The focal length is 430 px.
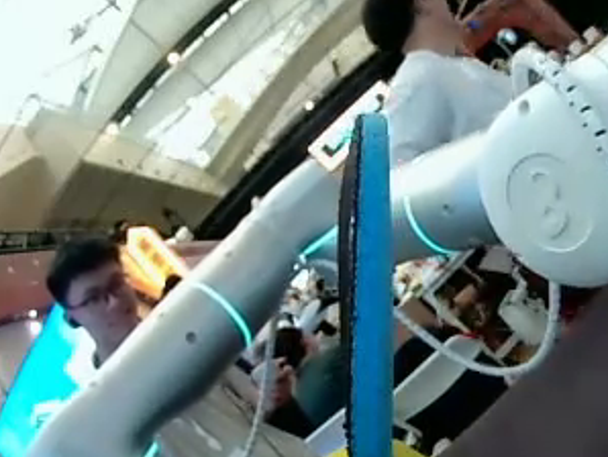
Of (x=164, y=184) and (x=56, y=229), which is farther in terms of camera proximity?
(x=164, y=184)

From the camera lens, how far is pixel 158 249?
16.686 feet

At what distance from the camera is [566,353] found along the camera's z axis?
28.17 inches

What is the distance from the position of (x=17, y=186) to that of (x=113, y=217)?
1.959 meters

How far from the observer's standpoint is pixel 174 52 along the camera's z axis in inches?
212.11

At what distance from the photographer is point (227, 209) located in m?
7.595

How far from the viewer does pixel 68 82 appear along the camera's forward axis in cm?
439.5

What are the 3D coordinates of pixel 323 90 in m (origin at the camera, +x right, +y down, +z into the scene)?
(0.285, -2.491, 7.503)

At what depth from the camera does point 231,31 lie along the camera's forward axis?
5.811 metres

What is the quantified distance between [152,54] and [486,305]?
5007 mm

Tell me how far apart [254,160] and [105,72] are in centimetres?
341.7

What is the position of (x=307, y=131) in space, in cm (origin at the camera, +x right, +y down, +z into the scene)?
(2.2, -172.4, 753.8)

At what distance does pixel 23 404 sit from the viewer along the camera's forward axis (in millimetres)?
1312

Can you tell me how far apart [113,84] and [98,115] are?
0.441 metres

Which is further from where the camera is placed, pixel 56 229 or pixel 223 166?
pixel 223 166

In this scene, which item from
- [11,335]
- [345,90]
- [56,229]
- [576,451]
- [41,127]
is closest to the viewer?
[576,451]

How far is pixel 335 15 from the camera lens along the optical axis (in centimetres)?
634.9
